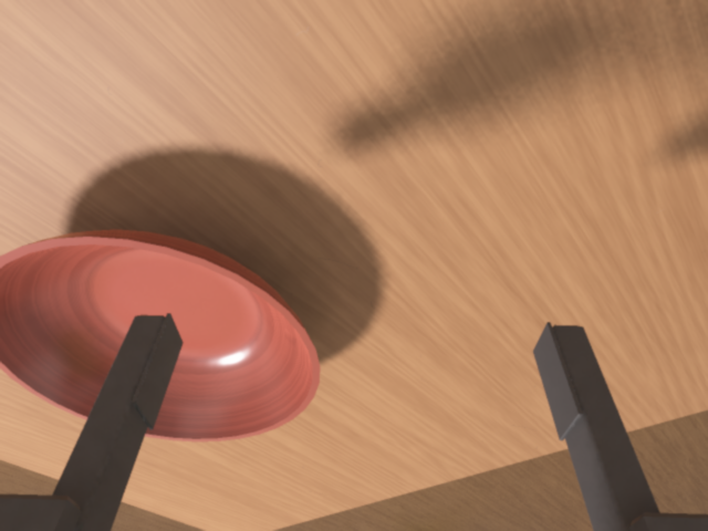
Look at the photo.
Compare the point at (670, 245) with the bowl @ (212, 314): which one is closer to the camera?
the point at (670, 245)
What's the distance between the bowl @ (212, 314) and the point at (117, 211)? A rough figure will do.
2 in
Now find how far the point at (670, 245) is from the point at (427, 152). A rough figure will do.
4 in
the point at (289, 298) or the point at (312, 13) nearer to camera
the point at (312, 13)
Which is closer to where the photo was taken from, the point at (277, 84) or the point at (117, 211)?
the point at (277, 84)
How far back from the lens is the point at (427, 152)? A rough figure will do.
6 in
